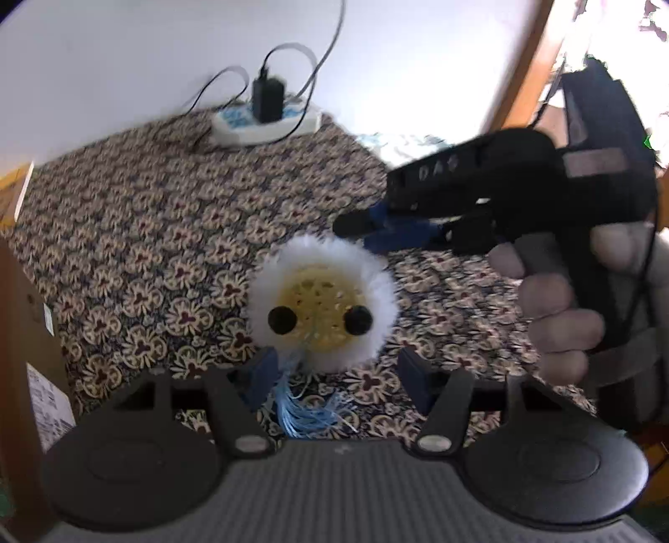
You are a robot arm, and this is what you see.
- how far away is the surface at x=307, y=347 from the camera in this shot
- Approximately 8.4 inches.
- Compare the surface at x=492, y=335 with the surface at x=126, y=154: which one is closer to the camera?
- The closer one is the surface at x=492, y=335.
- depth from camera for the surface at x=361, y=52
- Approximately 24.1 inches.
